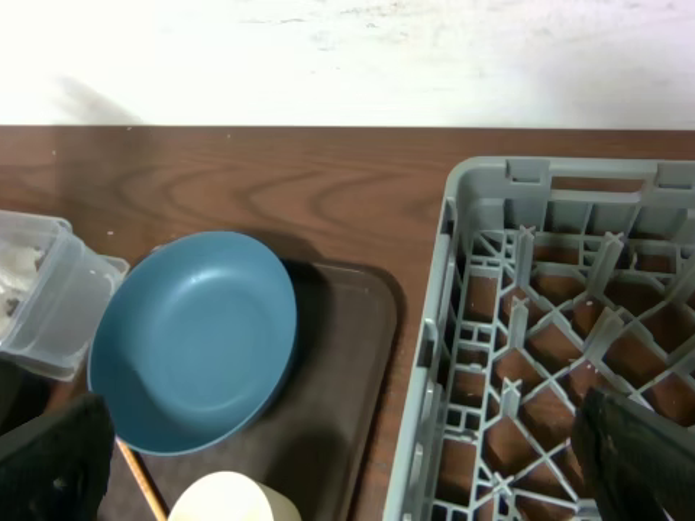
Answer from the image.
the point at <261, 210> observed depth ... 516 mm
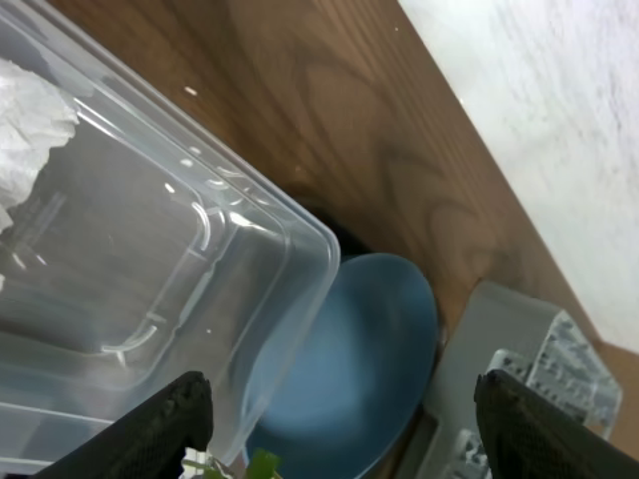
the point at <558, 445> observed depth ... 61 mm
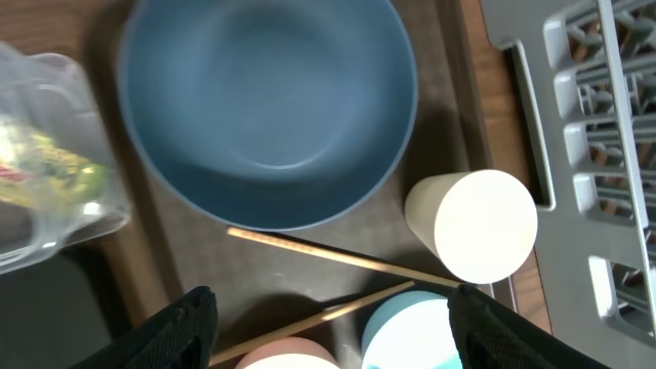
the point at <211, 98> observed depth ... 265 mm
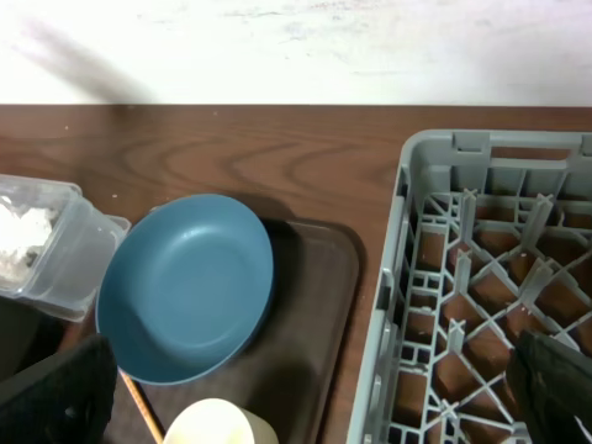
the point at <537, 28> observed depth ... 359 mm
